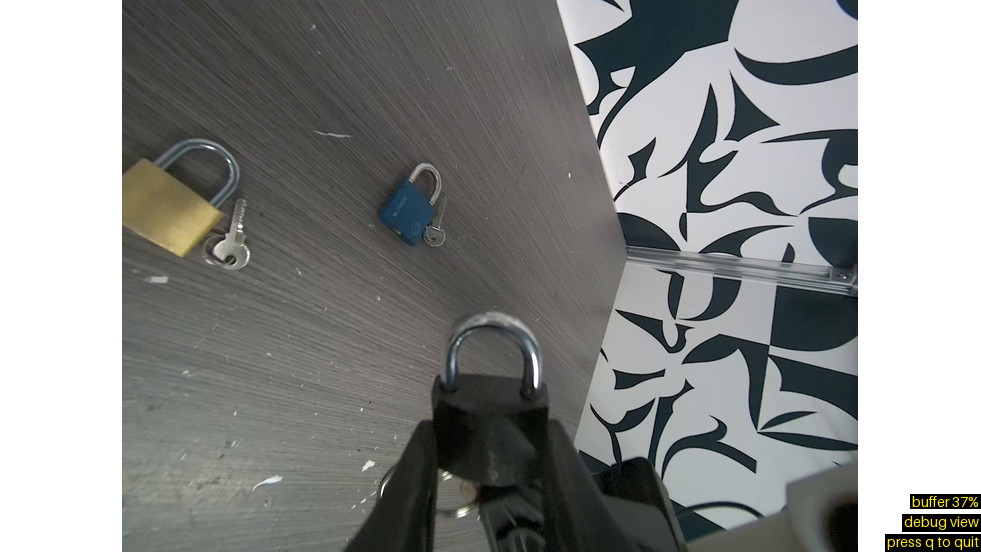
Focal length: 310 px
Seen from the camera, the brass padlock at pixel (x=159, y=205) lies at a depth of 0.14 meters.
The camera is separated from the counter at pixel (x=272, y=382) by 0.20 meters.
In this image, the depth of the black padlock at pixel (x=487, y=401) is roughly 0.08 meters.
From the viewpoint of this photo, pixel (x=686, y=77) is 0.44 meters away.
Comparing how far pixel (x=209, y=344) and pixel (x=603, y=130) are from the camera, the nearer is pixel (x=209, y=344).
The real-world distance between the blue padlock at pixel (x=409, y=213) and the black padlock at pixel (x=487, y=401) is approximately 0.18 meters.
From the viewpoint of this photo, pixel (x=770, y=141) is 0.47 meters away.
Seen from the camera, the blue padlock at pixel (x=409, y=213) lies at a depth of 0.24 meters.
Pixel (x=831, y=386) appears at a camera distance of 0.57 meters.
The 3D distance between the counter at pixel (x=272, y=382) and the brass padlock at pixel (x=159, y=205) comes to 0.11 meters.
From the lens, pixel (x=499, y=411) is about 0.08 meters away.
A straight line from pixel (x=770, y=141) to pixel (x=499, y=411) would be 0.62 meters long.
